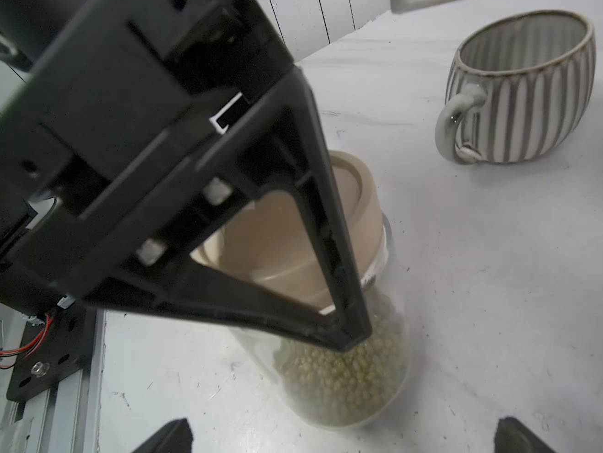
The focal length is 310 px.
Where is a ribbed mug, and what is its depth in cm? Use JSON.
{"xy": [521, 81], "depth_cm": 20.3}
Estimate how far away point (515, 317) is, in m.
0.190
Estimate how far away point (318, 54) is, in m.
0.535
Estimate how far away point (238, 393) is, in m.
0.211
